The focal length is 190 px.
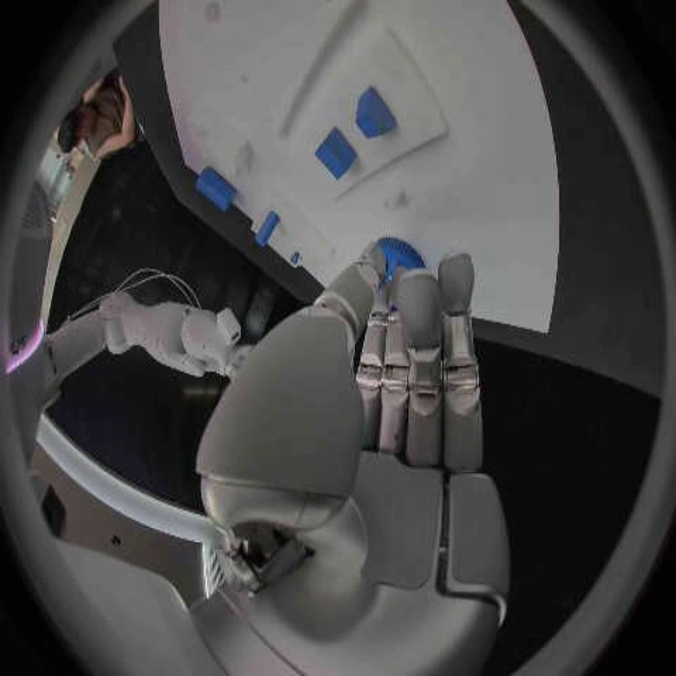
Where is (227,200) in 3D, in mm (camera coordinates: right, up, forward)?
(-165, 161, 220)

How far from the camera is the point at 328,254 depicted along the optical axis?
250 millimetres

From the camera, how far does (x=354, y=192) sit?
14.1cm

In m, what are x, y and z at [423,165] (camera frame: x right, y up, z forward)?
(0.049, 0.084, 0.091)

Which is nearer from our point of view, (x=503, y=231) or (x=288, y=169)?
(x=503, y=231)

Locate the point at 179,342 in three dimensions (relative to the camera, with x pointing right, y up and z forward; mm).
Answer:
(-323, -6, 301)

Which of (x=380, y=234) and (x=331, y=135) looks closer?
(x=331, y=135)

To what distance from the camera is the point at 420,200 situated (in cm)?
11.4

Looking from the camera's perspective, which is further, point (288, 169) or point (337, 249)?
point (337, 249)

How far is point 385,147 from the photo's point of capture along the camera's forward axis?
87 mm

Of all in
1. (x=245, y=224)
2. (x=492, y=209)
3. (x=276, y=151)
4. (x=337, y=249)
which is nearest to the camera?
(x=492, y=209)

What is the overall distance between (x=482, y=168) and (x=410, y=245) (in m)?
0.089

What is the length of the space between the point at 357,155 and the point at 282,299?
106.6 centimetres

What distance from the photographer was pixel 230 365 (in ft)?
1.053

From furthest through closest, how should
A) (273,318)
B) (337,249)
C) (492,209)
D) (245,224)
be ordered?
1. (273,318)
2. (245,224)
3. (337,249)
4. (492,209)

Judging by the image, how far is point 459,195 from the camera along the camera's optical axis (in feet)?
0.302

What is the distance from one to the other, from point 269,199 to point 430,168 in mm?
191

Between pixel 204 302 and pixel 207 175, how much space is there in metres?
0.761

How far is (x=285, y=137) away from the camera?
4.62 inches

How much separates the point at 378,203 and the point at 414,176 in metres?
0.042

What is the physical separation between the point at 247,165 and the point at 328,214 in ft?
0.357

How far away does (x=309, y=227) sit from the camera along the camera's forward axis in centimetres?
21.3

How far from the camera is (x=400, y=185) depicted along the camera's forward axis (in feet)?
0.369
